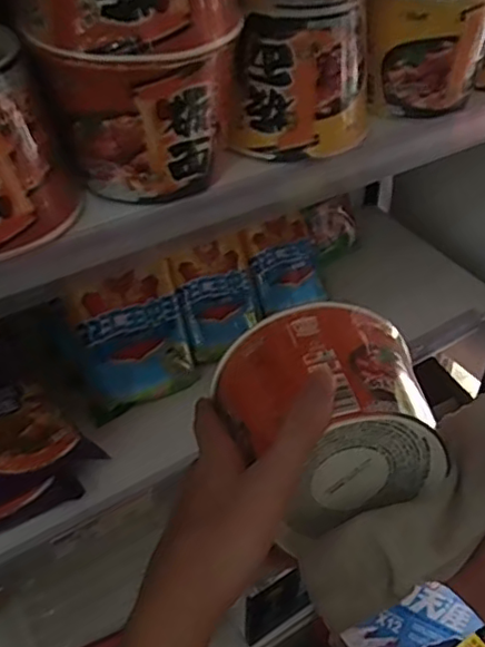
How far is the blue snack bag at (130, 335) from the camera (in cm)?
70.5
